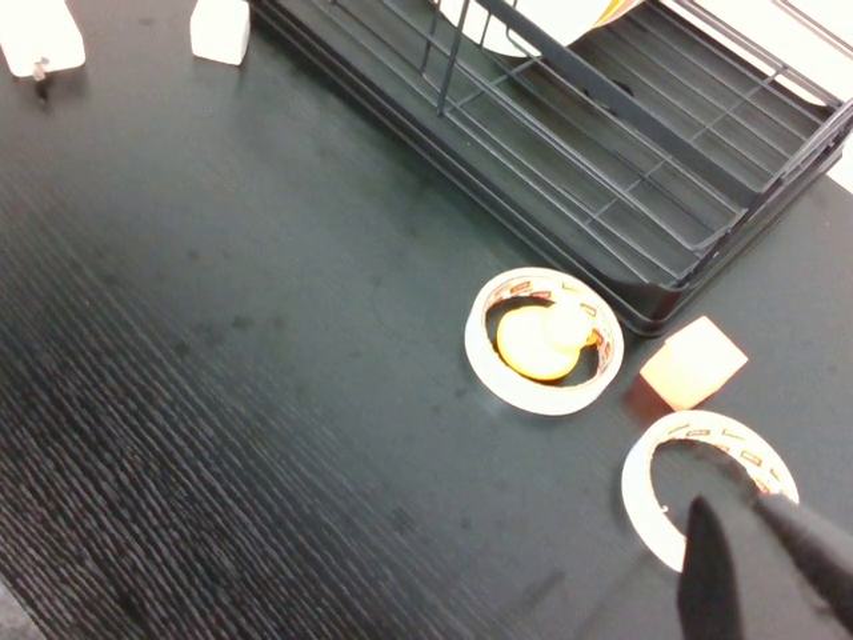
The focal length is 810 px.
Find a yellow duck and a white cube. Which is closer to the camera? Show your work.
Yellow duck: pixel (543, 340), depth ~ 46.9 cm
White cube: pixel (220, 20), depth ~ 56.3 cm
Depths: 46.9 < 56.3
Closer to the camera: yellow duck
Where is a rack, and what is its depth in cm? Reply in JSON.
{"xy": [635, 150], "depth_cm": 60.2}
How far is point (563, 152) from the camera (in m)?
0.57
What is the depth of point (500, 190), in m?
0.54
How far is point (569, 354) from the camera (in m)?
0.47
